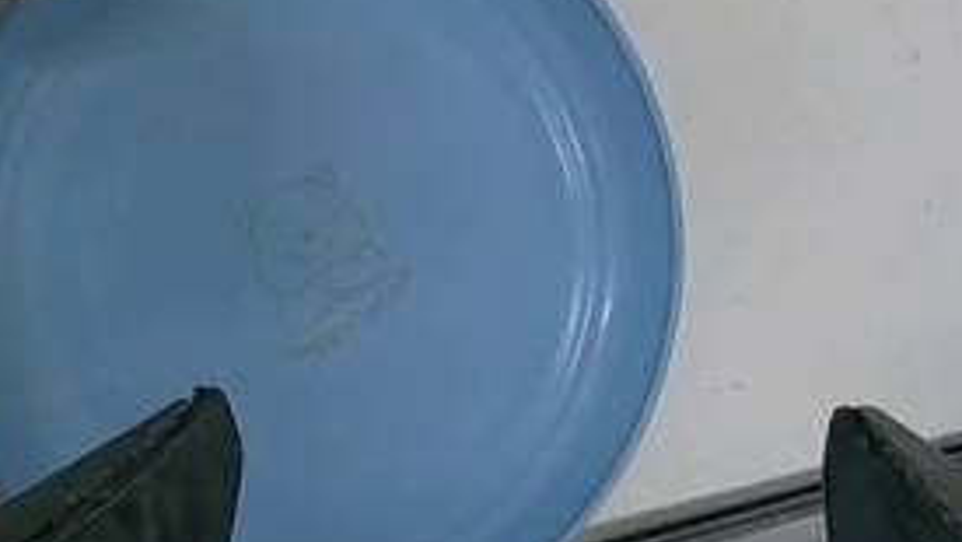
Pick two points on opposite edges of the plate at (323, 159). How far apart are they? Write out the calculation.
True span ≈ 19.7 cm
Opposite edges: (8, 15), (616, 468)
Span in pixels = √((616 - 8)² + (468 - 15)²) = 758 px
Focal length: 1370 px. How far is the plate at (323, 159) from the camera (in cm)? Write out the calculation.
Distance = focal length · true span / span in pixels = 1370 · 19.7 / 758 = 35.6 cm
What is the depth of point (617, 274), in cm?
39.7
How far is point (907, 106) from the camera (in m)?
0.482
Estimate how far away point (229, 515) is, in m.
0.150
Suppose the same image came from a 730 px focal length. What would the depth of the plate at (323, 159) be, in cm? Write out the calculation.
Distance = focal length · true span / span in pixels = 730 · 19.7 / 758 = 19.0 cm
